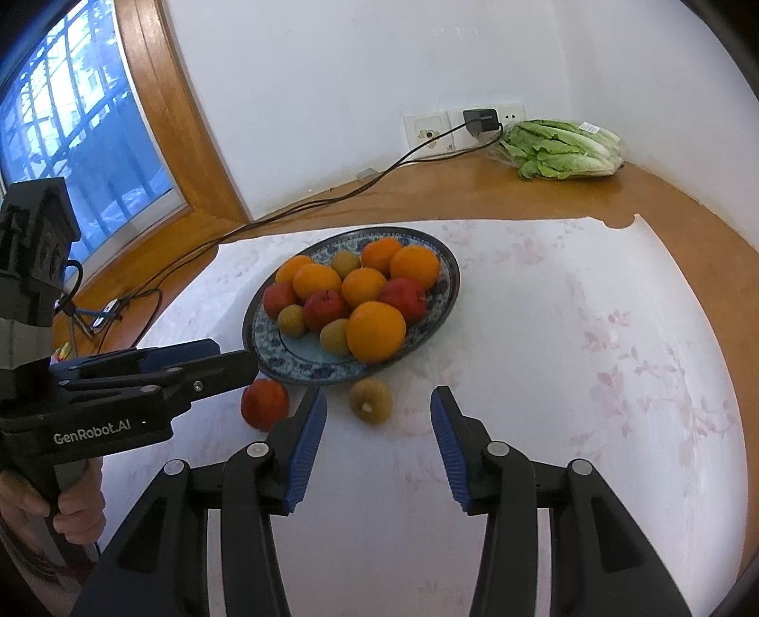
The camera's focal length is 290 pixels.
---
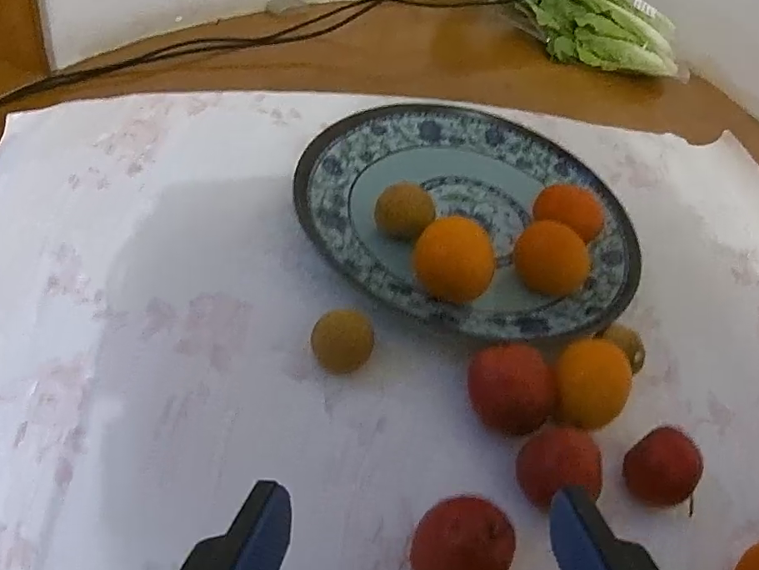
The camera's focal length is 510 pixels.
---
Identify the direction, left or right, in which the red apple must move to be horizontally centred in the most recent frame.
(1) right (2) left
2
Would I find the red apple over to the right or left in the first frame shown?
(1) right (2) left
2
